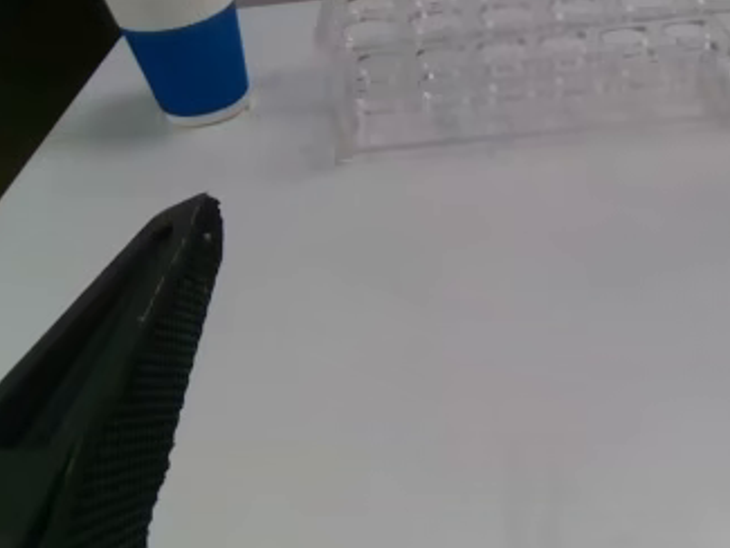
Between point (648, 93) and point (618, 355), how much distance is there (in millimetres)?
181

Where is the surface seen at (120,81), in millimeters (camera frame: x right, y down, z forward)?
(-177, -140, 542)

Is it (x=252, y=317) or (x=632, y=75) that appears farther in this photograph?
(x=632, y=75)

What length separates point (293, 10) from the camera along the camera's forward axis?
593 mm

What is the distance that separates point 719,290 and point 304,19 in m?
0.402

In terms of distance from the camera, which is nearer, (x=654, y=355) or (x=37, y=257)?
(x=654, y=355)

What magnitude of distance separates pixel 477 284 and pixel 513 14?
15.3cm

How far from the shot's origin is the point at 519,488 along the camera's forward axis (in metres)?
0.250

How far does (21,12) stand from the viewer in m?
2.925

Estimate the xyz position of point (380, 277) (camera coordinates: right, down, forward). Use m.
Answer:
(0.008, 0.001, 0.341)

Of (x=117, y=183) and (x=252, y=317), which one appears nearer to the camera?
(x=252, y=317)

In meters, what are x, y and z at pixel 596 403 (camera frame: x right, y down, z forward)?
(0.088, 0.049, 0.269)

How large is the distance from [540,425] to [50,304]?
0.240 meters

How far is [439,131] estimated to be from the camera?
1.349 feet

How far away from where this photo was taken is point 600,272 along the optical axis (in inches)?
12.59

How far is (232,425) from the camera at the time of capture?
0.292 m

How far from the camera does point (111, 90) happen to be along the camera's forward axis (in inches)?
21.00

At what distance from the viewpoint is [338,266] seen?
0.352 metres

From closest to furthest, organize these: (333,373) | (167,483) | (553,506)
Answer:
1. (553,506)
2. (167,483)
3. (333,373)

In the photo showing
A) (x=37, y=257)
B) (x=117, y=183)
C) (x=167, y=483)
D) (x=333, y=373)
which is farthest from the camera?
(x=117, y=183)

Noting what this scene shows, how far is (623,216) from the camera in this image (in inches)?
13.56

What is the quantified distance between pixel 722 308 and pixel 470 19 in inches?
7.78

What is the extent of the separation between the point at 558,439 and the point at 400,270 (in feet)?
0.378
